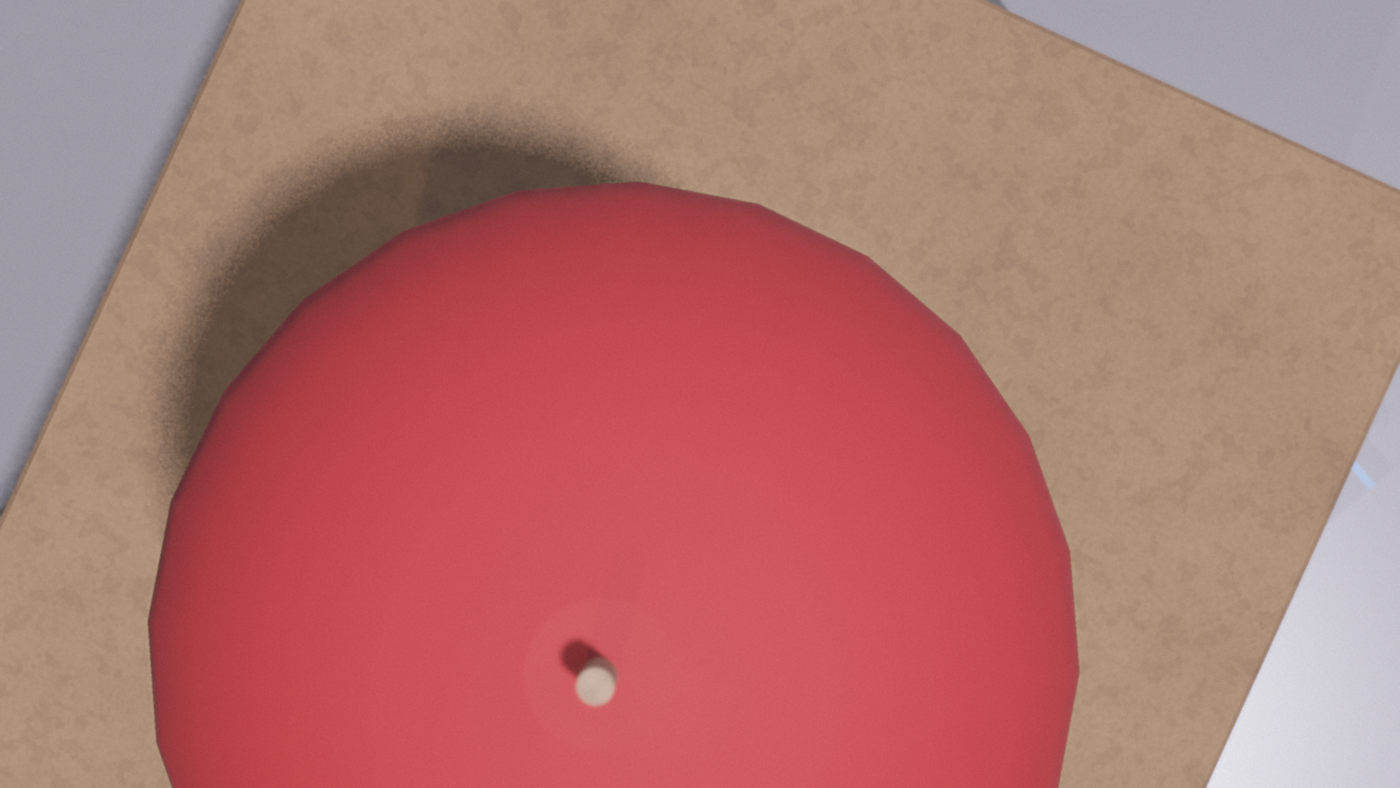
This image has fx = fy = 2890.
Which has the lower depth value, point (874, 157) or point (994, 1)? Point (874, 157).
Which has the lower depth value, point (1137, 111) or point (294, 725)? Point (294, 725).
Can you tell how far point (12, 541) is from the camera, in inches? ~15.1 inches.
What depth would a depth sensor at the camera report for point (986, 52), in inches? ~15.2 inches.
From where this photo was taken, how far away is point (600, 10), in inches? ~15.2 inches.
